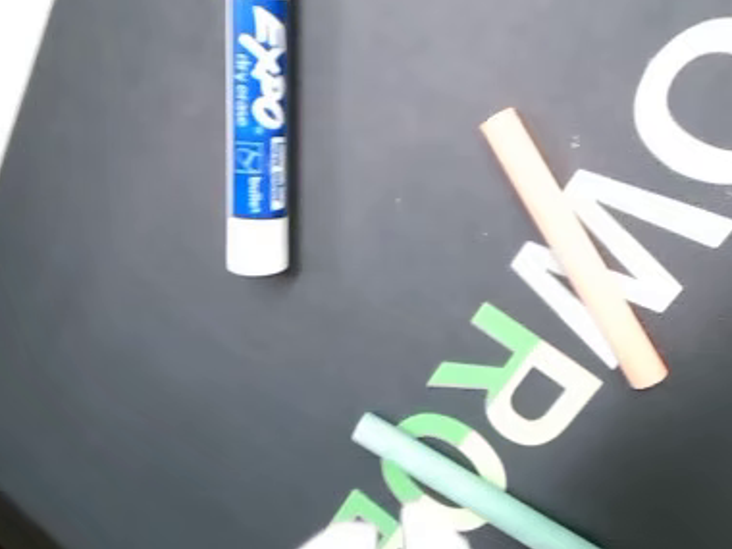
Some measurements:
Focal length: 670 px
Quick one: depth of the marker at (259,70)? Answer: I'd estimate 0.185 m.
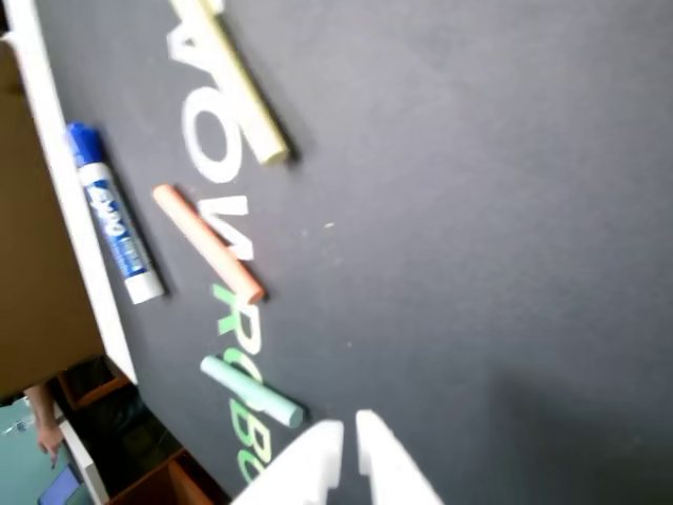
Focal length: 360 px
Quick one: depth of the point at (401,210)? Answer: I'd estimate 0.108 m.
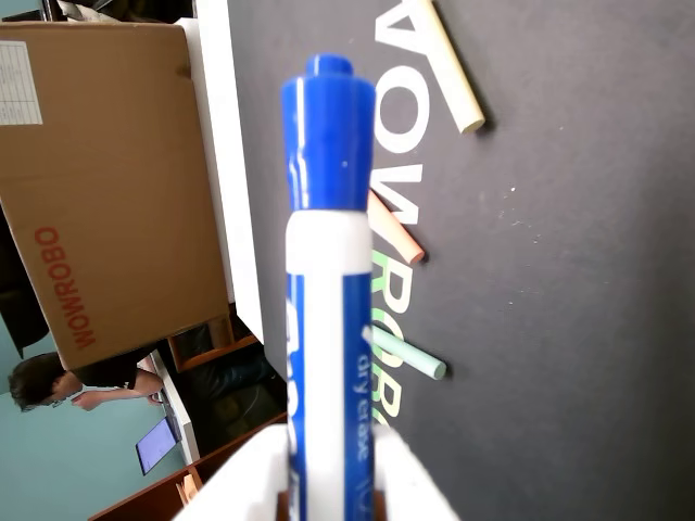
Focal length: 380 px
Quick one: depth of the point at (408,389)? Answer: I'd estimate 0.234 m.
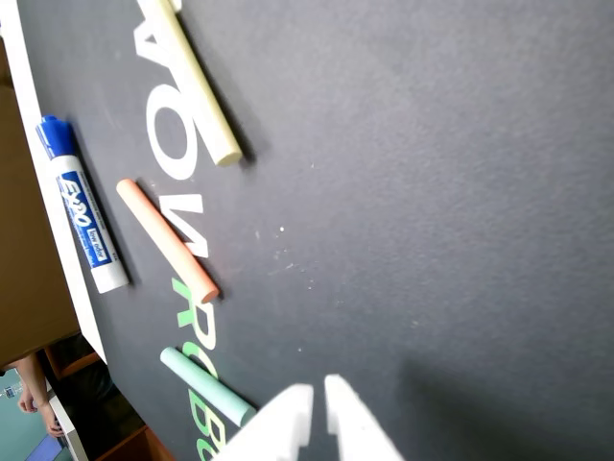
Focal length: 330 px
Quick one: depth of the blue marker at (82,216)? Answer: I'd estimate 0.217 m.
